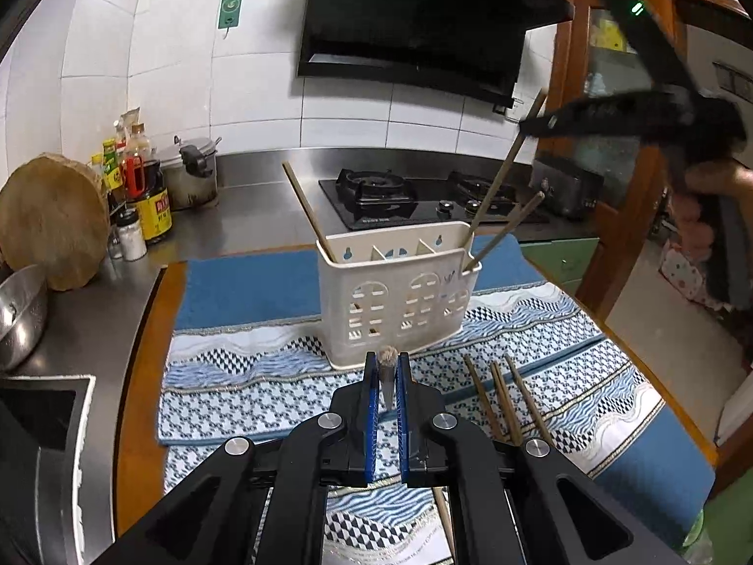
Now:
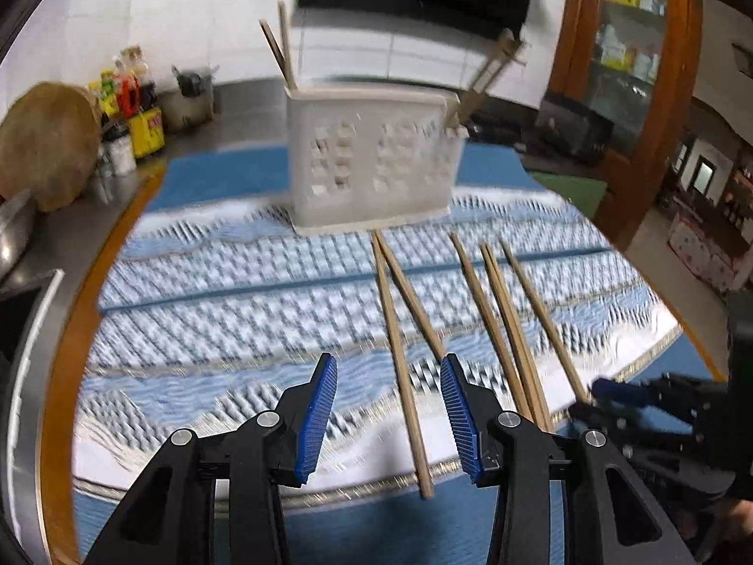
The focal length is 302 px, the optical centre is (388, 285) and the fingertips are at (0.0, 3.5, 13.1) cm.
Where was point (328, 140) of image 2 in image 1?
[364, 300]
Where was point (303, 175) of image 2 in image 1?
[341, 328]
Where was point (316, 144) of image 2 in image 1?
[353, 304]
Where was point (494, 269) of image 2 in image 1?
[502, 389]
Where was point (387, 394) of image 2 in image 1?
[428, 508]
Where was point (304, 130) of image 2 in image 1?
[342, 293]
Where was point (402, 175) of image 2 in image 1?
[425, 316]
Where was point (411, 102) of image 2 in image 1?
[434, 258]
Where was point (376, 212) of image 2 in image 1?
[402, 345]
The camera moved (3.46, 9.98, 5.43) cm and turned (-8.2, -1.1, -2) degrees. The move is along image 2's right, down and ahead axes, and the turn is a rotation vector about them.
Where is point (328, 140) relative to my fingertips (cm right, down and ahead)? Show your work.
Same point in image 1: (364, 300)
Lens distortion: too large to triangulate
Estimated depth ≈ 24.1 cm
Right of the camera ≈ -5.3 cm
Down from the camera ≈ -12.8 cm
Offset = (right, down, depth) - fingertips = (-5.3, -12.8, 24.1) - (0.0, 3.5, 13.1) = (-5.3, -16.3, 11.0) cm
Between the fingers? no
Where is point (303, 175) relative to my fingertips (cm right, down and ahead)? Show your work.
Same point in image 1: (341, 328)
Lens distortion: too large to triangulate
Estimated depth ≈ 25.9 cm
Right of the camera ≈ -7.9 cm
Down from the camera ≈ -10.2 cm
Offset = (right, down, depth) - fingertips = (-7.9, -10.2, 25.9) - (0.0, 3.5, 13.1) = (-7.9, -13.7, 12.8) cm
Between the fingers? no
